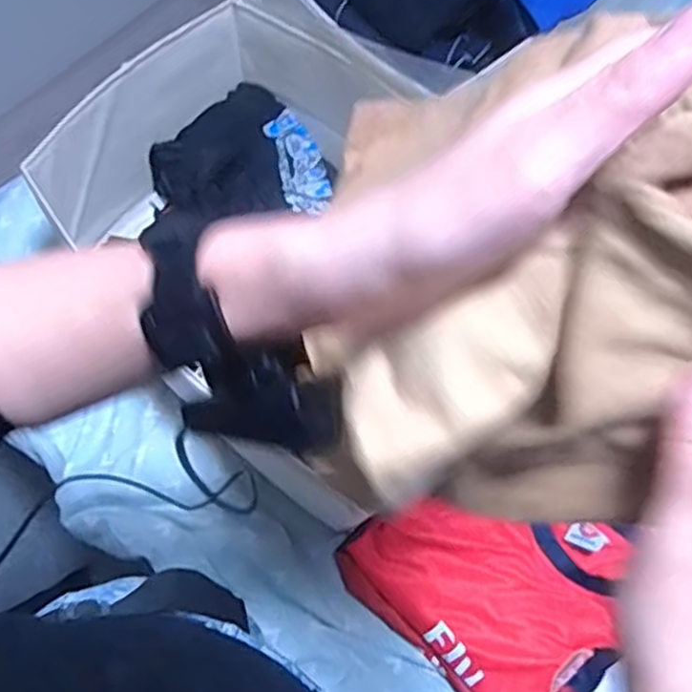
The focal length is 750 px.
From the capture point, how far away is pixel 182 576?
1.768ft

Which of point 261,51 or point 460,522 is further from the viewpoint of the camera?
point 261,51

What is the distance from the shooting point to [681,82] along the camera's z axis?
20.7cm

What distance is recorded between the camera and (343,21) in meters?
0.82

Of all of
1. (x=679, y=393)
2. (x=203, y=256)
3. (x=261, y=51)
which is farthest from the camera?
(x=261, y=51)

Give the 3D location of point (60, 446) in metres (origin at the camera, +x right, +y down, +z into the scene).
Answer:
(-0.346, 0.122, 0.886)

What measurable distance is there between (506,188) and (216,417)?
0.17 m

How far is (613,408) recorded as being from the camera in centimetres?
24.6

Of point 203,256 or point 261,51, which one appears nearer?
point 203,256

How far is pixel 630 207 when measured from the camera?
0.724 ft

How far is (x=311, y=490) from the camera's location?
873 millimetres

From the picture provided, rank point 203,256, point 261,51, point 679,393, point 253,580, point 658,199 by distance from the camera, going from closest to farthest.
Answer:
1. point 658,199
2. point 679,393
3. point 203,256
4. point 253,580
5. point 261,51

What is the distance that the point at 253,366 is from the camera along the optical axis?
0.30 metres

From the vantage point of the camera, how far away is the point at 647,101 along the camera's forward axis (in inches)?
8.20

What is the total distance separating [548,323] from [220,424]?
0.482ft

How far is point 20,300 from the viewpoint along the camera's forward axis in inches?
11.80

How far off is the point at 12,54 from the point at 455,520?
4.913 feet

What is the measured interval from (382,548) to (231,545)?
169mm

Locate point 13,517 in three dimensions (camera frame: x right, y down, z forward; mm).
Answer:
(-326, 169, 713)

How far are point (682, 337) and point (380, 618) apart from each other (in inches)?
25.89

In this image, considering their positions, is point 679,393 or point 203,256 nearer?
point 679,393

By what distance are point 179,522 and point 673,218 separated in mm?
713

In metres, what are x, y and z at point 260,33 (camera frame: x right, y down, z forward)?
(-0.102, -0.363, 0.894)
